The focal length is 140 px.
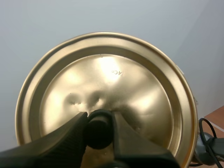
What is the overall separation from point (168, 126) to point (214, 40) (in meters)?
0.590

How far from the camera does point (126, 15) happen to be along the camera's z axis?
423 mm

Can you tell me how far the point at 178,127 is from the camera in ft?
0.420

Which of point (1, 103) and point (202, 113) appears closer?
point (1, 103)

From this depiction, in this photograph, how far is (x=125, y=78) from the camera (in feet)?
0.455

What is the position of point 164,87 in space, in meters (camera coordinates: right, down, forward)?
(0.050, 0.004, 0.135)

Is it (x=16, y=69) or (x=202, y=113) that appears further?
(x=202, y=113)

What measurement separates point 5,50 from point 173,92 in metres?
0.432

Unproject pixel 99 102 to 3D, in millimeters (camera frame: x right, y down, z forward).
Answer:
(-16, 19, 140)

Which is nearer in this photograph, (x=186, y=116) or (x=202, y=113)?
(x=186, y=116)

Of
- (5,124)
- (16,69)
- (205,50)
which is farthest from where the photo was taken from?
(205,50)

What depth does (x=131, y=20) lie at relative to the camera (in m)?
0.433

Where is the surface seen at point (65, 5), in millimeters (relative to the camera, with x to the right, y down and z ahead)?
(-134, -214, 370)

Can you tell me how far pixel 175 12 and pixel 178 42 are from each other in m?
0.106

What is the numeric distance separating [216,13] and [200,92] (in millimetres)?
330

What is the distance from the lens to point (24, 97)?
13.6 centimetres

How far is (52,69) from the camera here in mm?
140

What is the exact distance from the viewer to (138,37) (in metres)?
0.458

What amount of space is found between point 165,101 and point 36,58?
38.7cm

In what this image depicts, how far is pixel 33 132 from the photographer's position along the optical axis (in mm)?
139

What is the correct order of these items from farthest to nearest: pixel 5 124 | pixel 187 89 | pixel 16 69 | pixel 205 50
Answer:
pixel 205 50 > pixel 5 124 > pixel 16 69 > pixel 187 89

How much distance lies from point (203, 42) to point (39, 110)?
0.620 meters

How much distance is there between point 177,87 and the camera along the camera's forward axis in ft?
0.417
